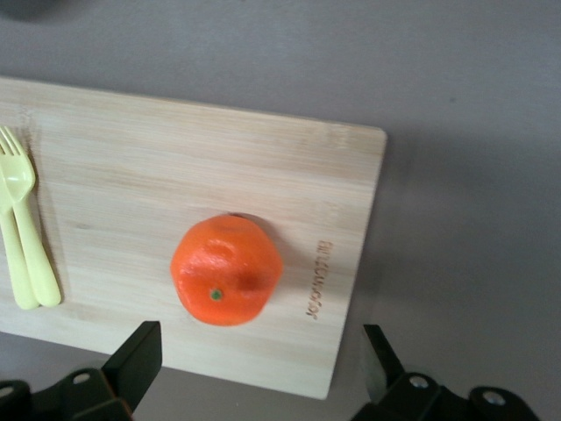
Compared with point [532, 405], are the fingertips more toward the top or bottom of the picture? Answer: Top
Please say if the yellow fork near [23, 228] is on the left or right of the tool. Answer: Left
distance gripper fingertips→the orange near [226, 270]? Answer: 0.060 m
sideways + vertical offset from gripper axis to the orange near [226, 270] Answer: Left by 0.025 m; up by 0.023 m
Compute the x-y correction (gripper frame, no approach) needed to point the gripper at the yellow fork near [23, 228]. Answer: Left by 0.202 m; up by 0.041 m
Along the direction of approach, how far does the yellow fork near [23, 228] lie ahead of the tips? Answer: 0.114 m
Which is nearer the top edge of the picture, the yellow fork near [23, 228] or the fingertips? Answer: The yellow fork near [23, 228]
